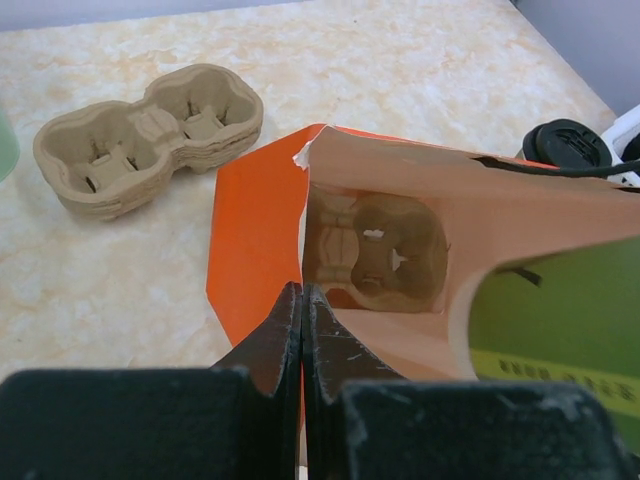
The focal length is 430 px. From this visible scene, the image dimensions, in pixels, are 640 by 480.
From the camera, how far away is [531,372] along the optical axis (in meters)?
0.15

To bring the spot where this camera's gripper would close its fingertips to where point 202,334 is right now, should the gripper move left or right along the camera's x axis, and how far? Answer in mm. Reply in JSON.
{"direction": "left", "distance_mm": 103}

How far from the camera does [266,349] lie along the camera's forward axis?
89 mm

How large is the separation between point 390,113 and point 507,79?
0.24 metres

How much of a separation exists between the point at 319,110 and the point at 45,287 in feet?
1.23

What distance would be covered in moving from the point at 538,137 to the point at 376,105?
0.718ft

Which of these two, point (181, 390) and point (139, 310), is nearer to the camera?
point (181, 390)

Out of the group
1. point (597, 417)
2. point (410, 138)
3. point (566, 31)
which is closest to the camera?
point (597, 417)

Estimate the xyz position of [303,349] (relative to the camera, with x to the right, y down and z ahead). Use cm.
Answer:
(-0.4, 2.4, 9.4)

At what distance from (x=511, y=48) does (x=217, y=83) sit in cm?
53.2

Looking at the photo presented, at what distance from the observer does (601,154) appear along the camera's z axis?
1.479 feet

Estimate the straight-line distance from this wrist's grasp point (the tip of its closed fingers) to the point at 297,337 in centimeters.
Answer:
5.0

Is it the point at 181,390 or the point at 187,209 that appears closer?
the point at 181,390

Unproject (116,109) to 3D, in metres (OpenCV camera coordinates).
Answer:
(-0.197, -0.126, 0.408)

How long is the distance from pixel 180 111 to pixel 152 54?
0.492 ft

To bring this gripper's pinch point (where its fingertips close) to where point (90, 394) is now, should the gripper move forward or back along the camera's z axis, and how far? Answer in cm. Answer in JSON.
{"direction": "back", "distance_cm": 11.7}

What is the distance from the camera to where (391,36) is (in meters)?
0.68

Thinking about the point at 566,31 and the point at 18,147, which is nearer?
the point at 18,147

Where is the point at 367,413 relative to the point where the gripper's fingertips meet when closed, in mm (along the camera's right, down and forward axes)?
(9, -7, -117)

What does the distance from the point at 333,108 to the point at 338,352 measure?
52.2 cm

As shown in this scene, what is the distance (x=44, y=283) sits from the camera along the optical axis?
0.38 meters

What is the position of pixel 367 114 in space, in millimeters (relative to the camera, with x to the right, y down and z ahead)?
(63, -168, 580)

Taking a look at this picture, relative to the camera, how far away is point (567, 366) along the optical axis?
0.14 metres

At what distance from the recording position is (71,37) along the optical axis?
0.53 meters

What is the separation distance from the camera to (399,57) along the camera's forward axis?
0.65 meters

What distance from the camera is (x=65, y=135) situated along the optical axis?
0.39 meters

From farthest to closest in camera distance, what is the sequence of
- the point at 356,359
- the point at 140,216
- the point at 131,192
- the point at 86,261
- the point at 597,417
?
the point at 140,216 → the point at 86,261 → the point at 131,192 → the point at 356,359 → the point at 597,417
